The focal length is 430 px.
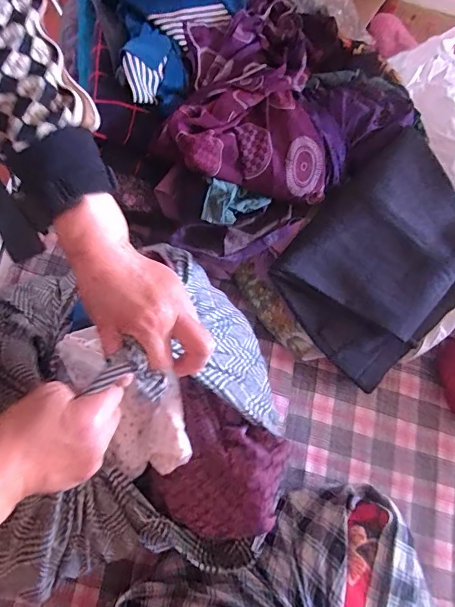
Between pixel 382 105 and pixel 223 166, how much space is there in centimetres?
31.6

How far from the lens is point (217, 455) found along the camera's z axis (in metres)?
0.457

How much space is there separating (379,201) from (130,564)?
0.665 metres

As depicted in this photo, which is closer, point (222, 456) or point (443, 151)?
point (222, 456)

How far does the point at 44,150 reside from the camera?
30.7cm

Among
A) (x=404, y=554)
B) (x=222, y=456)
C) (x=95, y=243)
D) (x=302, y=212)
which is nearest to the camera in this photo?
(x=95, y=243)

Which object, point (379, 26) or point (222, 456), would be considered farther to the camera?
point (379, 26)

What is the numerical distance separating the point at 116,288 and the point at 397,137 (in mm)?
594

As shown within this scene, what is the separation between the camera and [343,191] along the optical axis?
0.711m

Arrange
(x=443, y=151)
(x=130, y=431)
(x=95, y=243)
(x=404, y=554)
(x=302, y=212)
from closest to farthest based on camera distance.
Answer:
(x=95, y=243) → (x=130, y=431) → (x=404, y=554) → (x=302, y=212) → (x=443, y=151)

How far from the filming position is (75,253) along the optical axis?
13.15 inches

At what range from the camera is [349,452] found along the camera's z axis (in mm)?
760

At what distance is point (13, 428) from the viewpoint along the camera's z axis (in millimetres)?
300

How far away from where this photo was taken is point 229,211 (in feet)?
2.133

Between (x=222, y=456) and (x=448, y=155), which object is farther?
(x=448, y=155)

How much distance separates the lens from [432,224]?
0.710m

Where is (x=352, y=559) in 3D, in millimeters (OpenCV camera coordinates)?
(149, 310, 567)

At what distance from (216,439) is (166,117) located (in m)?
0.458

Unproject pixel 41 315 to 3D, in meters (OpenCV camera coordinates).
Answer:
(-0.238, 0.015, 0.534)

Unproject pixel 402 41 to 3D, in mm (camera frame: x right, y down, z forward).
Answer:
(352, -533, 877)

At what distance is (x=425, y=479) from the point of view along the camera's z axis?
77.6 cm

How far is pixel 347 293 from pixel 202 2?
0.549m

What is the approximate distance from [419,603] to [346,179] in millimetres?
590
